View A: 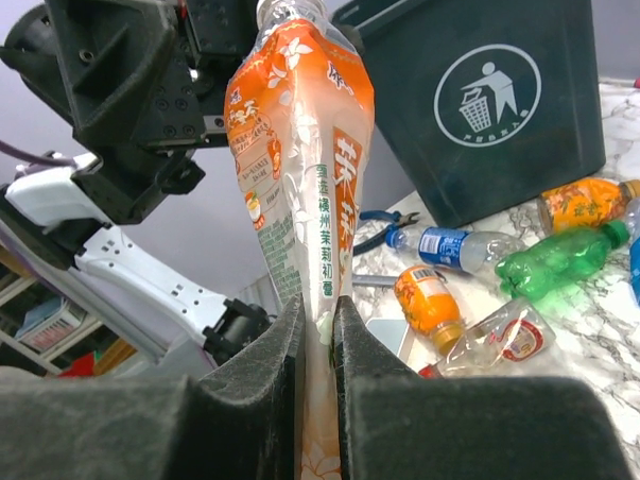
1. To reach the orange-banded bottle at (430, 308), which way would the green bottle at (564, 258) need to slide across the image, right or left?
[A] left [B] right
[A]
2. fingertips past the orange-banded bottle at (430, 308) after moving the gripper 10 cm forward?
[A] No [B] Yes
[A]
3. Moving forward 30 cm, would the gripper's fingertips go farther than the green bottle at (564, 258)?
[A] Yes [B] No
[A]
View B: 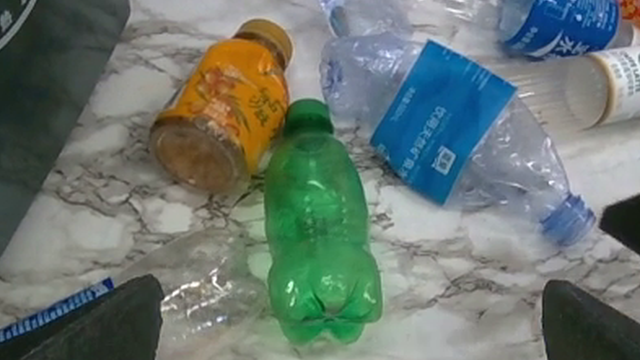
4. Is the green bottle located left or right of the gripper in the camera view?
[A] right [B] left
[B]
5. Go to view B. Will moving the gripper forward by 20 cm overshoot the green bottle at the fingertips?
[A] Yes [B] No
[A]
